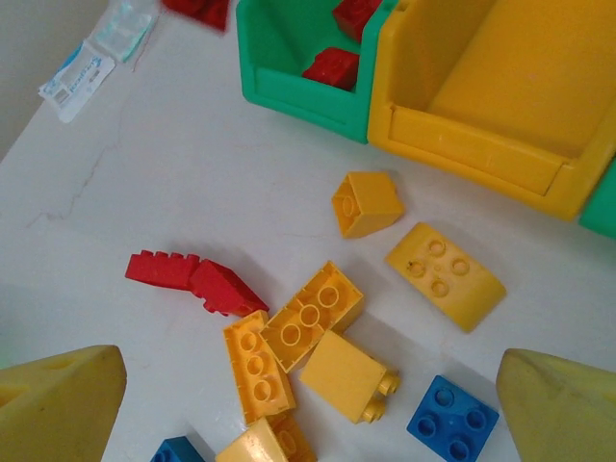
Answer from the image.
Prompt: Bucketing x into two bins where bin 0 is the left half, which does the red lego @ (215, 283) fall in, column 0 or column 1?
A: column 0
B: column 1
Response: A

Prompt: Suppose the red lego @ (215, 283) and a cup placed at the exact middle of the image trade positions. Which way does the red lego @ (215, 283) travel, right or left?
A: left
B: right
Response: B

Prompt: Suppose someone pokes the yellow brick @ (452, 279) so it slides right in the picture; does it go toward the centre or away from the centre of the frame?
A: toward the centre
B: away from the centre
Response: B

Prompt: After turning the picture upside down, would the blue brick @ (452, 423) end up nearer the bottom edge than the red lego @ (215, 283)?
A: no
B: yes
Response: A

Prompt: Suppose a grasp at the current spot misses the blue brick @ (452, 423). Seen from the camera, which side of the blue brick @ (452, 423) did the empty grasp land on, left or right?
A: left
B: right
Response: A

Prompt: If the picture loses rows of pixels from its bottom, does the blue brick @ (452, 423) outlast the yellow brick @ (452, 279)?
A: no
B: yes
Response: A

